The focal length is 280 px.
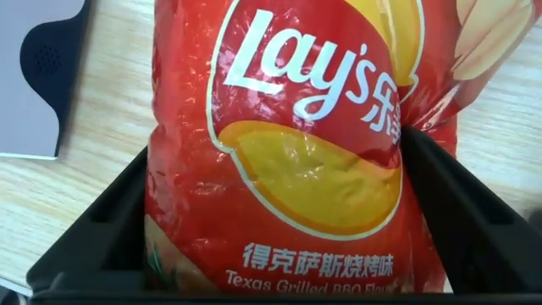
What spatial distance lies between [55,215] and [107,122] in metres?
0.07

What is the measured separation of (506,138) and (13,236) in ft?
0.88

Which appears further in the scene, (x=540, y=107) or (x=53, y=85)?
(x=53, y=85)

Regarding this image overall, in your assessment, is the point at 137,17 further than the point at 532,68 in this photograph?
Yes

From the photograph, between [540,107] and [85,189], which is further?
[85,189]

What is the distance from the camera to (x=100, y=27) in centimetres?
14.0

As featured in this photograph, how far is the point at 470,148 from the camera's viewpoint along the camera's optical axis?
120 mm

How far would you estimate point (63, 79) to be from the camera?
0.473 feet

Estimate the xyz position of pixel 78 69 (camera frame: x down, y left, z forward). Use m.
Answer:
(-0.045, 0.100, 0.146)

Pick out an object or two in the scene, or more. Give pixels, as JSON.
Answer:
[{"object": "chips bag", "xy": [295, 152]}]

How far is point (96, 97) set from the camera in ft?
0.48

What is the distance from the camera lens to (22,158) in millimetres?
158

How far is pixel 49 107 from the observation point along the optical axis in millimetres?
146

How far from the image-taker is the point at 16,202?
0.16 m

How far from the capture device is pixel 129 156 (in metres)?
0.15

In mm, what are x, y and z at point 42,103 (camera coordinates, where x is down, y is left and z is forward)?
(-26, 118, 144)
